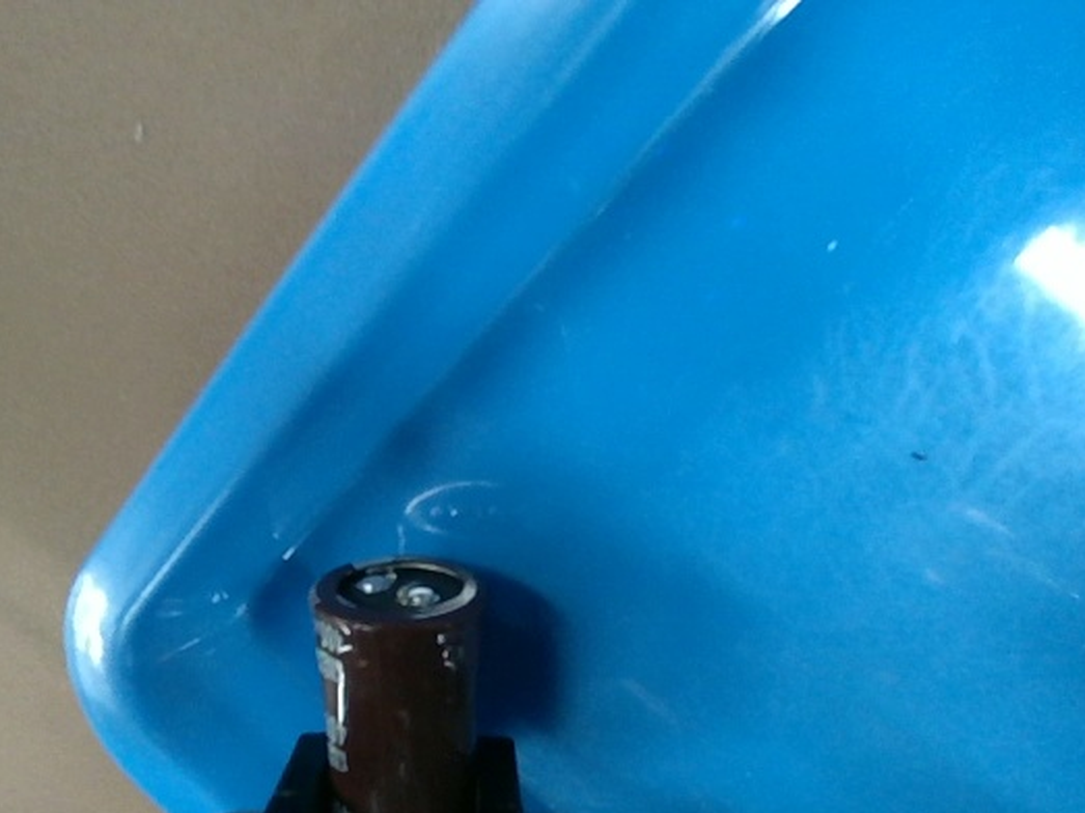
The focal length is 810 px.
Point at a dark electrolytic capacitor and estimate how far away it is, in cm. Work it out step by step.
Position in the image: (395, 621)
Endpoints: (330, 745), (471, 745)
Span in the image = 471 - 330 = 141 px
True span: about 2.4 cm
Distance = focal length * true span / span in the image = 810 * 2.4 / 141 = 13.8 cm
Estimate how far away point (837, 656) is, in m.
0.135
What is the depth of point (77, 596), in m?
0.145
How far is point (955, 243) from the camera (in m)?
0.108
